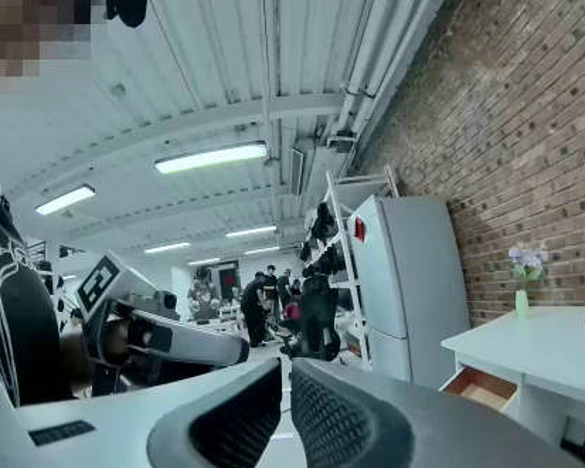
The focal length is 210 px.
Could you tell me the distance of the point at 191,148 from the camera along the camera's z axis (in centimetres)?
255.3

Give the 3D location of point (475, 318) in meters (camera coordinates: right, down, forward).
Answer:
(1.277, 0.557, 1.159)

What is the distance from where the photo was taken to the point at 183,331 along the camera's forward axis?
14.8 centimetres

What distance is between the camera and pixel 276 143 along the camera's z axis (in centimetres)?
287.7

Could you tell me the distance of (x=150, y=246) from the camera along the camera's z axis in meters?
4.264

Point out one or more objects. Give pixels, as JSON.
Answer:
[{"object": "drawer", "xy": [479, 387]}]

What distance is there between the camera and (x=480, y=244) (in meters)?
1.128

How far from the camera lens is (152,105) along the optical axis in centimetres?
179.0

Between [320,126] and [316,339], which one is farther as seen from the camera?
[320,126]

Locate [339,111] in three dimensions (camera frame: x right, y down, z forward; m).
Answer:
(0.512, -1.346, 2.177)

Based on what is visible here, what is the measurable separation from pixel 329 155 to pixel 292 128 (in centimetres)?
60.4

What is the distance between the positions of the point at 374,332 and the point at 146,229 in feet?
15.378

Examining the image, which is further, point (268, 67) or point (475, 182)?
point (268, 67)

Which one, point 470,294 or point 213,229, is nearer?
point 470,294

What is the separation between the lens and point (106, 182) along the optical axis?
2574 mm

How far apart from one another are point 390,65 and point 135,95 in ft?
7.510

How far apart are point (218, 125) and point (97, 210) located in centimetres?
314.0

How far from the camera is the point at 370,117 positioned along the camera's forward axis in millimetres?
2213
